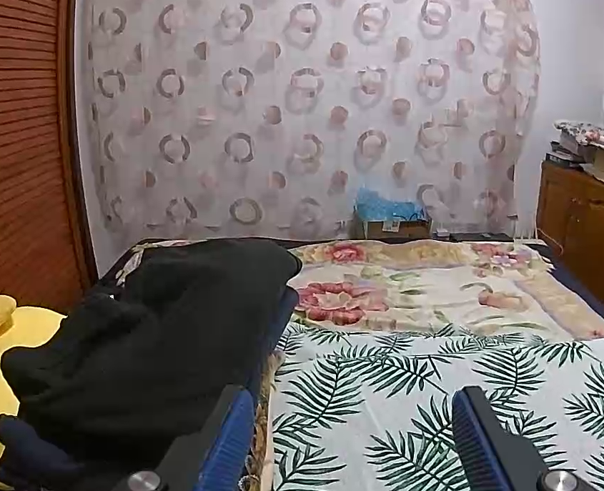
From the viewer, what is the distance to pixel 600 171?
5.412 feet

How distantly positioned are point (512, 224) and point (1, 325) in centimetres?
227.1

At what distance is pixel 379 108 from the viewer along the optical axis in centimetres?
201.3

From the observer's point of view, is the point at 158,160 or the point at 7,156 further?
the point at 158,160

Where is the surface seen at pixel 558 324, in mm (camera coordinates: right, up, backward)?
(669, -199, -997)

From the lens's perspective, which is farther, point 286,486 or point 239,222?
point 239,222

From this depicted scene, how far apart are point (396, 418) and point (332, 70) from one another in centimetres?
185.7

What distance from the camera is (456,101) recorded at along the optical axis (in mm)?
1984

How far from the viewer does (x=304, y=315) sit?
3.628 ft

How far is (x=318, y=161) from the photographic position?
2.09 m

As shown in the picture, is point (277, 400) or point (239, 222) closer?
point (277, 400)

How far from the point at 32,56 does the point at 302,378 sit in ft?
3.27

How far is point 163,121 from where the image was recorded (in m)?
1.98

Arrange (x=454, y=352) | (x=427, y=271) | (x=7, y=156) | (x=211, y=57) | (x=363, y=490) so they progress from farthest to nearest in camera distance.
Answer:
(x=211, y=57) → (x=427, y=271) → (x=7, y=156) → (x=454, y=352) → (x=363, y=490)

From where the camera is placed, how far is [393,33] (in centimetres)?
189.0

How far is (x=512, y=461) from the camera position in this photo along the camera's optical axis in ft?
0.25

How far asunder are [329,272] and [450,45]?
1.35 metres

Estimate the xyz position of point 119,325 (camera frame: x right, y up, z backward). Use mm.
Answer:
(-136, -56, -301)

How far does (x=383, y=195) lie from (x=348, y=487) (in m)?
1.93

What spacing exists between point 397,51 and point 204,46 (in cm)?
90.6

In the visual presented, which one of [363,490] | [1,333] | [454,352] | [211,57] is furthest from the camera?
[211,57]

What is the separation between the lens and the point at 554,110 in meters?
2.01

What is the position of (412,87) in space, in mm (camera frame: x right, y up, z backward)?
(514, 770, -1976)
